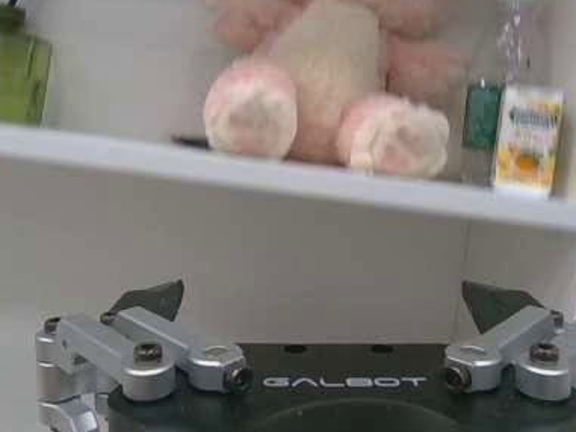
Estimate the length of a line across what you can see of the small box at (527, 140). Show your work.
True span ≈ 4.1 cm
Endpoints: (498, 137), (557, 144)
Span in the image = √((557 - 498)² + (144 - 137)²) = 59 px
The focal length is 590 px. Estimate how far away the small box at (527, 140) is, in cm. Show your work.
Depth = focal length × true span / span in the image = 590 × 4.1 / 59 = 41.0 cm
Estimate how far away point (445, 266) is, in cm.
64.6
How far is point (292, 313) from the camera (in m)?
0.640
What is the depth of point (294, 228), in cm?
63.8
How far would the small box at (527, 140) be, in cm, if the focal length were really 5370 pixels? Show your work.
Depth = focal length × true span / span in the image = 5370 × 4.1 / 59 = 373.2 cm
